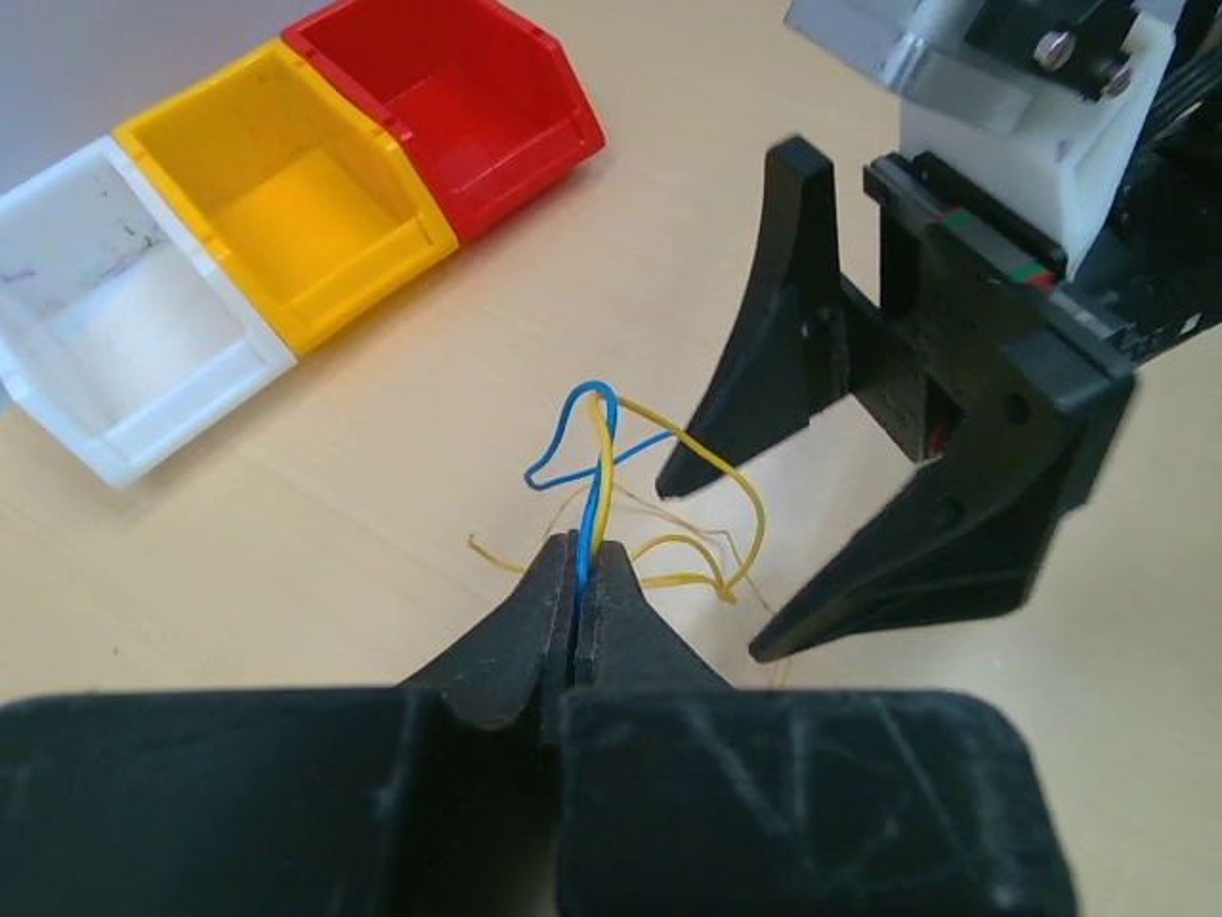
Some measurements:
### To get the white bin at pixel <134, 344> more centred, should the arm rotate the camera a bit left?
yes

### Reading the photo right to left like a line of Arabic text, do you come to the yellow bin at pixel <308, 201> after or before the photo's centre?
after

